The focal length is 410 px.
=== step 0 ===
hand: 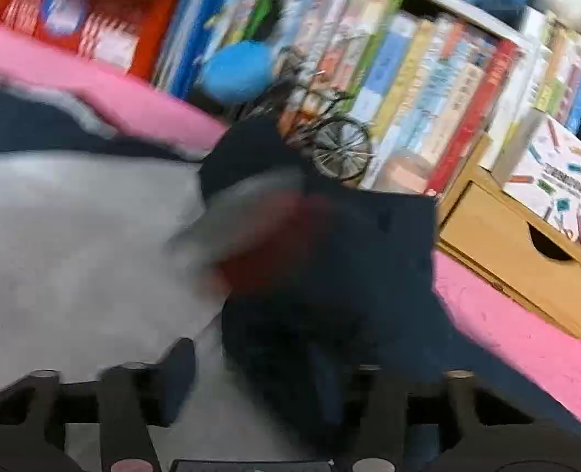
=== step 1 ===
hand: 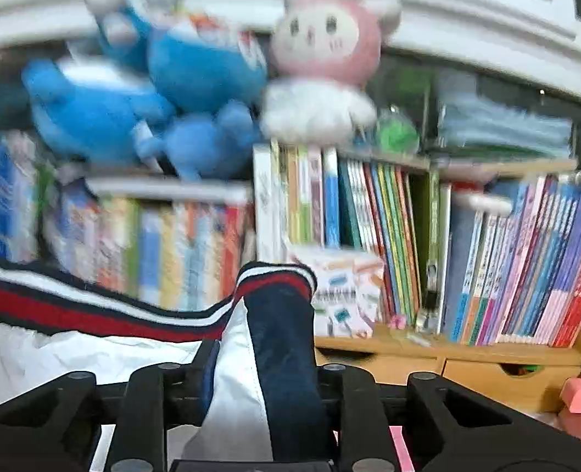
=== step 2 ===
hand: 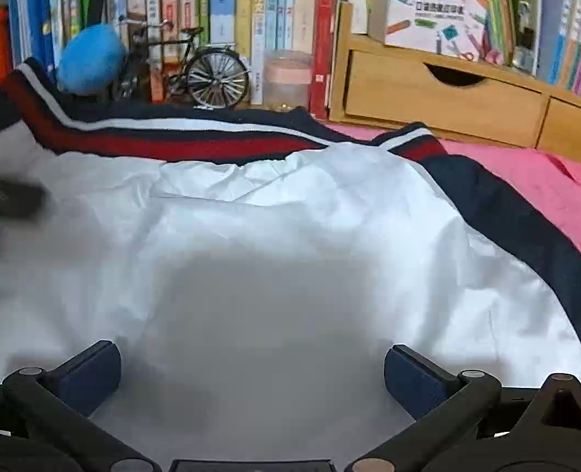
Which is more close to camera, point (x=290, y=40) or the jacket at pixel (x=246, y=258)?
jacket at pixel (x=246, y=258)
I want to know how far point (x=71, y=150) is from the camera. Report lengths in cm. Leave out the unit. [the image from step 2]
22
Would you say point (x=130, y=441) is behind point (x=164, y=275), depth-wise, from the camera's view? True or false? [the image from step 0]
false
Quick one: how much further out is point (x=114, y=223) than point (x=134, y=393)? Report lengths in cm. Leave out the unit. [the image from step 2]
6
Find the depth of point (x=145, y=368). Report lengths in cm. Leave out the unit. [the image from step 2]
13
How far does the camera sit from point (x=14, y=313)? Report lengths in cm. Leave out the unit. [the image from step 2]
12
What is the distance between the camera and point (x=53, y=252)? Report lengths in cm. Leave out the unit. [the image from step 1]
46
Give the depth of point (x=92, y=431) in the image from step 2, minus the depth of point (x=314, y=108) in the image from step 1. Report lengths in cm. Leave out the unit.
-42
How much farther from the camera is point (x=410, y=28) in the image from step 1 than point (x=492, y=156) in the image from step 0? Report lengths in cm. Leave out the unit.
14
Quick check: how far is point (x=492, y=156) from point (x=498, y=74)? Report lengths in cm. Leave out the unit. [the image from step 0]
10
